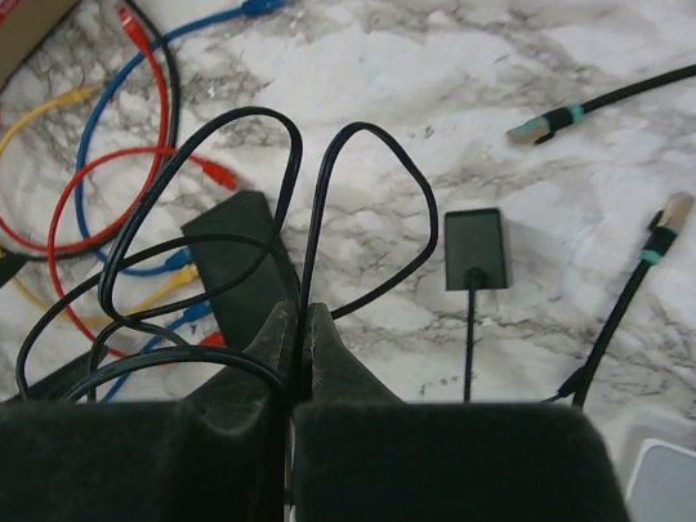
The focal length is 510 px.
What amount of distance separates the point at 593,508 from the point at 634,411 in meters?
0.33

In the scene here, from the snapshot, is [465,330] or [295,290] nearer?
[465,330]

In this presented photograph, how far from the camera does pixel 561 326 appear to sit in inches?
12.67

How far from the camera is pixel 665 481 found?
285mm

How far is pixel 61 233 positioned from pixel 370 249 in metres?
0.31

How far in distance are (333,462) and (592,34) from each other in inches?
13.91

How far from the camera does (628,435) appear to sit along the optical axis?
0.31 meters

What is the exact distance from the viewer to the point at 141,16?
0.41 metres

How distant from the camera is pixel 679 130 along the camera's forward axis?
297 mm

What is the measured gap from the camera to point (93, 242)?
44.4 centimetres

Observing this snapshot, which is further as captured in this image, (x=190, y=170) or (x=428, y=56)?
(x=190, y=170)

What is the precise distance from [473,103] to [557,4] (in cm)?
7.8

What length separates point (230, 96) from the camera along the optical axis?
0.40m

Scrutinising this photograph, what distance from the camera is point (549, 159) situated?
322mm

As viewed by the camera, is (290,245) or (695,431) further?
(290,245)

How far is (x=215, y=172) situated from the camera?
396 mm

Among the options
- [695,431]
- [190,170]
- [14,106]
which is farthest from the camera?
[14,106]

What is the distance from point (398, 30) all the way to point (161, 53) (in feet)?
0.69

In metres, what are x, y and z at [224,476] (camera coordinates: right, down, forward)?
(-0.012, 0.021, 0.049)

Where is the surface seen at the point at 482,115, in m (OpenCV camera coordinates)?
(0.089, -0.097, 0.335)

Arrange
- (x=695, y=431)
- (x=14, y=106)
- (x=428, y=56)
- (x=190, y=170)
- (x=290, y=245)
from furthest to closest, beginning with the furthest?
(x=14, y=106), (x=190, y=170), (x=290, y=245), (x=428, y=56), (x=695, y=431)

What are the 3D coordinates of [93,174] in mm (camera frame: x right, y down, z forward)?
(-236, -80, 455)

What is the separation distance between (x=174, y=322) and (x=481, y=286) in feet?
0.86
